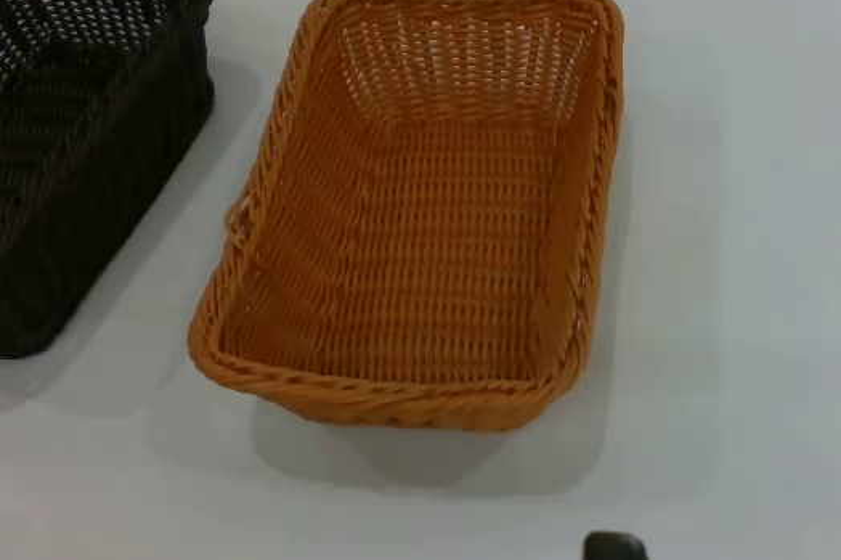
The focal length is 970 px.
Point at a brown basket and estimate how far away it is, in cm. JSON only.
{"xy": [387, 398], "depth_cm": 43.8}
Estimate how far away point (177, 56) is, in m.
0.617
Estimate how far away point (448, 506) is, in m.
0.512
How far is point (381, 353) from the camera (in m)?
0.555
